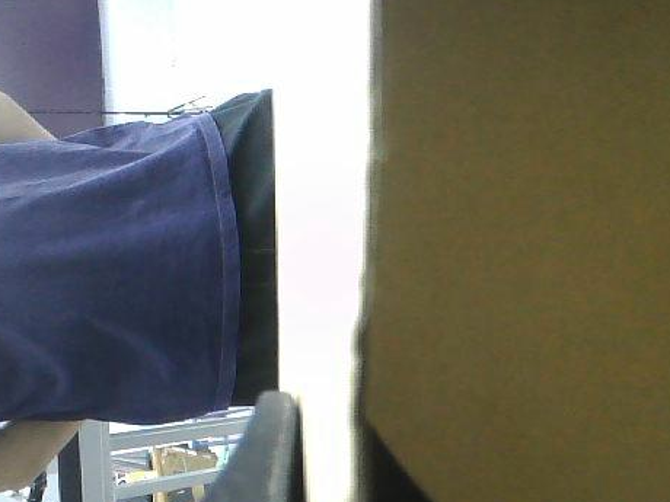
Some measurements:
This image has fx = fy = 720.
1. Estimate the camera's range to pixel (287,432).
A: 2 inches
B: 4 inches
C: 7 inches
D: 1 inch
B
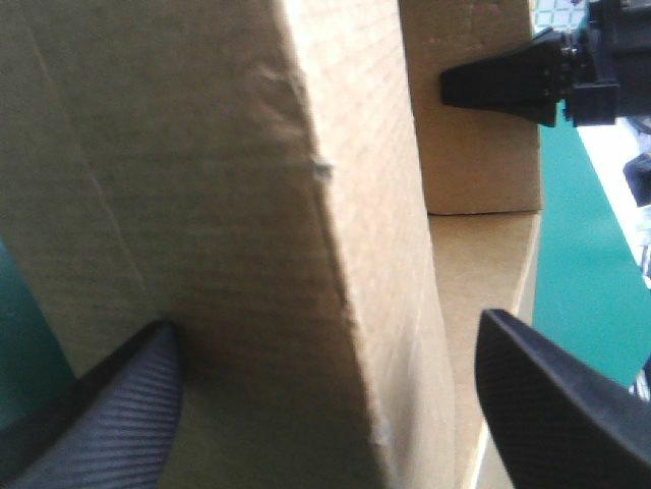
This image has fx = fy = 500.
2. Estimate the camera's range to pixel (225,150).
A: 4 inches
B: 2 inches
A
